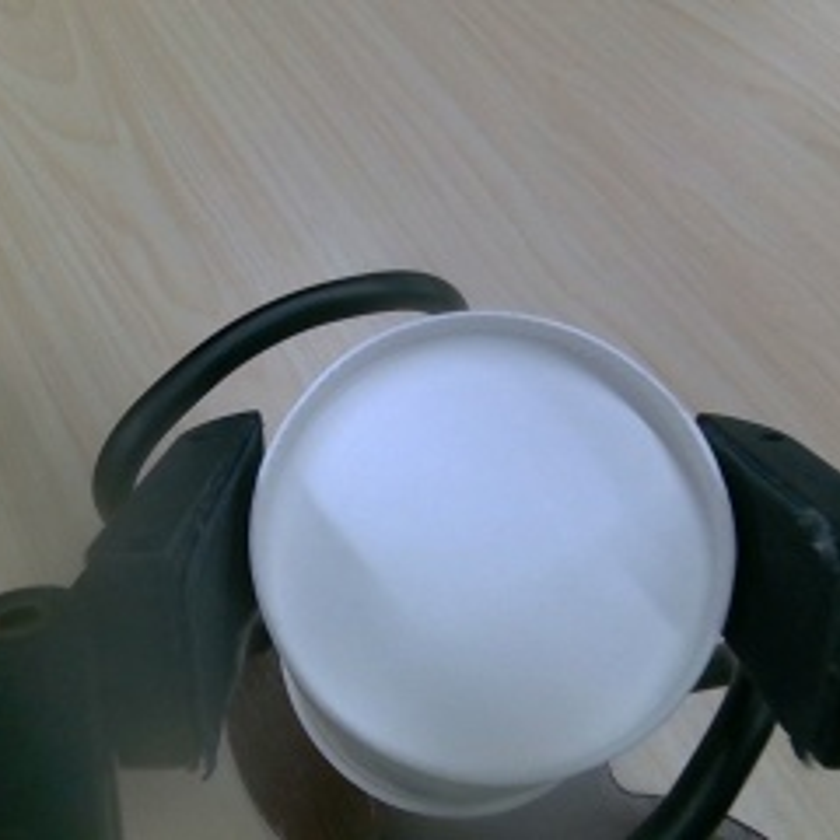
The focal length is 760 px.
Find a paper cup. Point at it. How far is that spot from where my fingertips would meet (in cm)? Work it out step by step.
Where the fingertips would meet: at (471, 477), depth ≈ 11.2 cm
Paper cup: at (491, 530), depth ≈ 8.2 cm
Forward = object depth - fingertip depth = 8.2 - 11.2 = -3.0 cm
Right of the fingertips ≈ 0.0 cm
Down from the fingertips ≈ 0.4 cm
Straight-line distance = √(forward² + right² + down²) = √((-3.0)² + 0.0² + 0.4²) = 3.0 cm
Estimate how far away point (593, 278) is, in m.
0.269
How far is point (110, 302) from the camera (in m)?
0.269
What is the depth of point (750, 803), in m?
0.202
